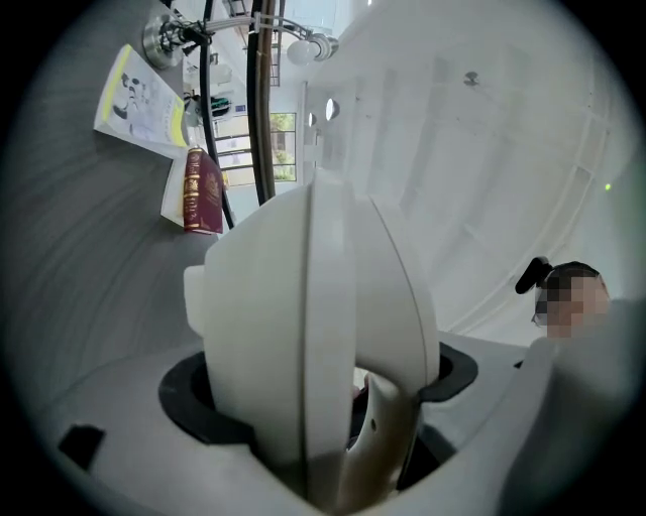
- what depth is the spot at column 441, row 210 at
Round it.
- 2.4 m.
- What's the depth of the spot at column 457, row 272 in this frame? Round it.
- 2.1 m.
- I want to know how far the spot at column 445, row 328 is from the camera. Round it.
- 2.3 m.
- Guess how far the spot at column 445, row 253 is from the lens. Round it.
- 2.4 m.
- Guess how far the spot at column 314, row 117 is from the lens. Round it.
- 5.4 m.
